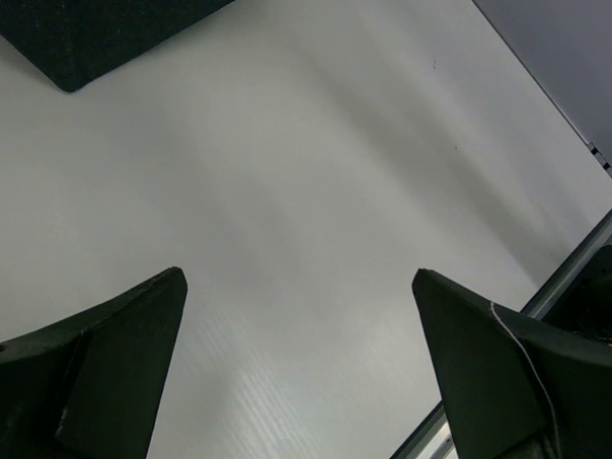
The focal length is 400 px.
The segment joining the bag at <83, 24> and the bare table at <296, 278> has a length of 26.0 centimeters.
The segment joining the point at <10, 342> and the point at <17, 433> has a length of 2.5 centimeters.
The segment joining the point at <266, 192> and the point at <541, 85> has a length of 56.0 centimeters.
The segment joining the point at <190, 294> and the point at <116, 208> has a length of 9.0 centimeters.
